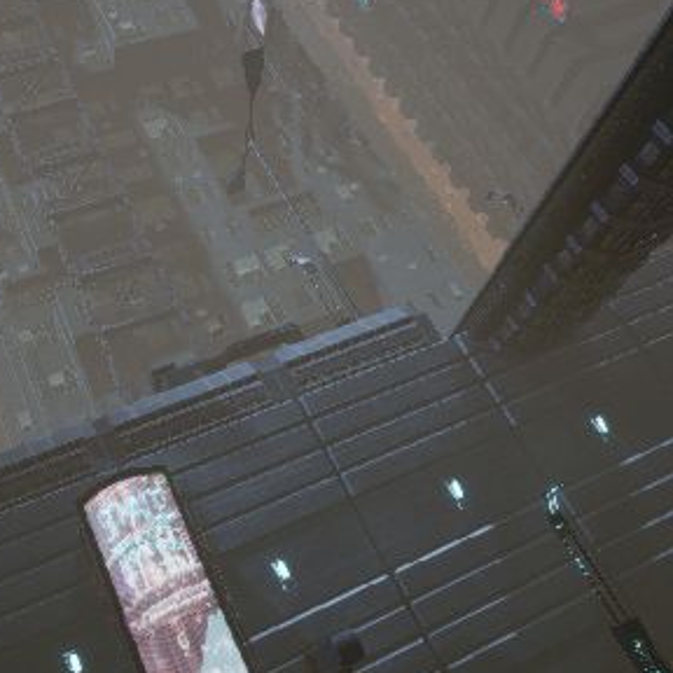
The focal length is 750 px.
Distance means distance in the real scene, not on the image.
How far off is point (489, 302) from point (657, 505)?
26.4 ft

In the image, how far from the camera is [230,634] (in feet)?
63.6

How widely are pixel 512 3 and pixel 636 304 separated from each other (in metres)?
36.6

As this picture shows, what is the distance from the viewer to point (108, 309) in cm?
3849

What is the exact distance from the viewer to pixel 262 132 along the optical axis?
52854mm

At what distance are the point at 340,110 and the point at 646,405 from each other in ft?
94.2

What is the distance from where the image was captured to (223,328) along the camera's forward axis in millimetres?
41133

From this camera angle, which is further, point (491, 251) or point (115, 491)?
point (491, 251)

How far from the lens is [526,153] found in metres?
58.7

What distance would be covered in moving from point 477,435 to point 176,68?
120 feet

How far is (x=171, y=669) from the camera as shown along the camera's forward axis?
62.9ft

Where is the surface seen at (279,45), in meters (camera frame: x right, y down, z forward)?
(-4.27, -20.21, 52.83)

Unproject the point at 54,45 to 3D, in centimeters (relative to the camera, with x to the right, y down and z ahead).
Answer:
(-1846, -1895, 4724)

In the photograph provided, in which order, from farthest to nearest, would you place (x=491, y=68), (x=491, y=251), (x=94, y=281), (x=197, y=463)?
(x=491, y=251), (x=491, y=68), (x=94, y=281), (x=197, y=463)

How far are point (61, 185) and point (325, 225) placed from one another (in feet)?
53.1

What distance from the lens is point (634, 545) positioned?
23763mm

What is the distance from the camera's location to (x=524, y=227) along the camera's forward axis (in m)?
21.5

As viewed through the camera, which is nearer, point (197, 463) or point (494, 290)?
point (197, 463)

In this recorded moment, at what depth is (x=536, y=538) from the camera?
23410 millimetres

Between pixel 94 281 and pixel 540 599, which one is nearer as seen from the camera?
pixel 540 599

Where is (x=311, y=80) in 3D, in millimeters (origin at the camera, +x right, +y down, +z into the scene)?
(-1979, -17539, 52418)

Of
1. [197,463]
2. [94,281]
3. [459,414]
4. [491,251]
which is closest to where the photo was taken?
[197,463]

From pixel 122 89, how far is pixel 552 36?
100 ft
